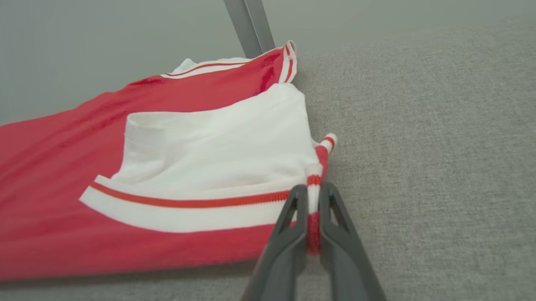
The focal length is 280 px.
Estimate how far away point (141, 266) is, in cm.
12.8
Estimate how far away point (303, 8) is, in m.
0.536
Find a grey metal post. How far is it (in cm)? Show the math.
Pixel: (245, 8)
Opposite edges: (229, 15), (262, 2)
Size in pixels = √((262 - 229)² + (15 - 2)²) = 35 px
Real size ≈ 7.5 cm
Distance = focal length × real size / size in pixels = 280 × 7.5 / 35 = 60.0 cm
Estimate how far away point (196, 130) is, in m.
0.185
